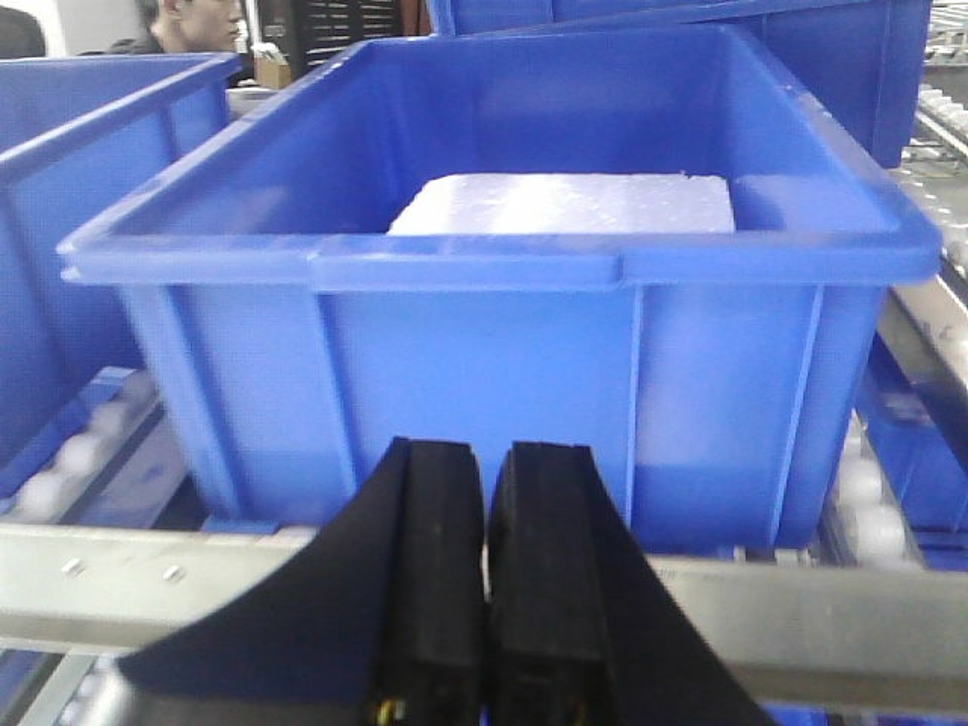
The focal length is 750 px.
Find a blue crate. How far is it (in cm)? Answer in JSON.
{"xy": [307, 336], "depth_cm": 33.3}
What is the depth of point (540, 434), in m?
0.348
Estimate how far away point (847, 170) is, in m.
0.336
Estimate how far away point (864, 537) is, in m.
0.376
